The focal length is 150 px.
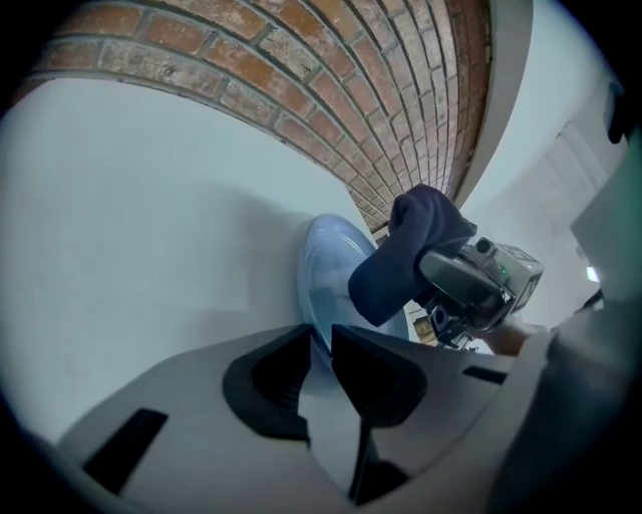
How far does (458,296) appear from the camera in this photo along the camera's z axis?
107 mm

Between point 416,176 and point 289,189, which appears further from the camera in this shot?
point 416,176

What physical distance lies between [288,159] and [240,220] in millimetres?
227

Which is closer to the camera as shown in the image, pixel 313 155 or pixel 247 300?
pixel 247 300

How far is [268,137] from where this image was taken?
0.907 ft

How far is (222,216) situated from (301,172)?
0.773 ft

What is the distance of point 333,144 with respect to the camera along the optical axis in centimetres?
36.8

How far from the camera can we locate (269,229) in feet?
0.56

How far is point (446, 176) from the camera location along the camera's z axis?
2.423 feet

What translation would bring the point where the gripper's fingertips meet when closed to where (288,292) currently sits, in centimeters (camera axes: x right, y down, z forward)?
(-4.0, -1.3, 4.3)

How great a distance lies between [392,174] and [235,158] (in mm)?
634

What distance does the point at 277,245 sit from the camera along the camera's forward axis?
0.17 m

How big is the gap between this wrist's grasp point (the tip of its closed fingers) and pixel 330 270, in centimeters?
8.3

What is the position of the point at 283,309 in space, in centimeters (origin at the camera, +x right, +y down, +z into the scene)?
(-3.5, 5.4, 13.9)

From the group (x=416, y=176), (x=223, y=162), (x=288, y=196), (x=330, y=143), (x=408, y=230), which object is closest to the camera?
(x=408, y=230)

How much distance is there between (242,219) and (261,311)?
0.10 meters

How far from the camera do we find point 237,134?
202mm

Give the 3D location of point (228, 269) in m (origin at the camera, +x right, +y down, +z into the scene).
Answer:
(-0.076, 0.013, 0.116)

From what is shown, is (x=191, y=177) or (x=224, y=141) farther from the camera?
(x=224, y=141)

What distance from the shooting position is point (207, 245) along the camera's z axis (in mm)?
109

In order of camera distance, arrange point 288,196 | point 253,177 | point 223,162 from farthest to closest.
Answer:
1. point 288,196
2. point 253,177
3. point 223,162

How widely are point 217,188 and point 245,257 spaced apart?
0.08 metres

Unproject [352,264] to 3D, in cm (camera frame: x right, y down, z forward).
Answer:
(4.9, 1.6, 22.5)

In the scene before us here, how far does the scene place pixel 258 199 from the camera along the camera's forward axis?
0.18 metres

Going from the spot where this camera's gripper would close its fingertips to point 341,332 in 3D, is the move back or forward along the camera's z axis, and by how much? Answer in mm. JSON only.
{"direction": "back", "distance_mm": 24}

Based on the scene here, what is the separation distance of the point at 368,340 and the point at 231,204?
0.17 m

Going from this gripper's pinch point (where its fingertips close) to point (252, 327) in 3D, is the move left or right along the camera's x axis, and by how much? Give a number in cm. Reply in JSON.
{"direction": "left", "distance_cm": 6.2}
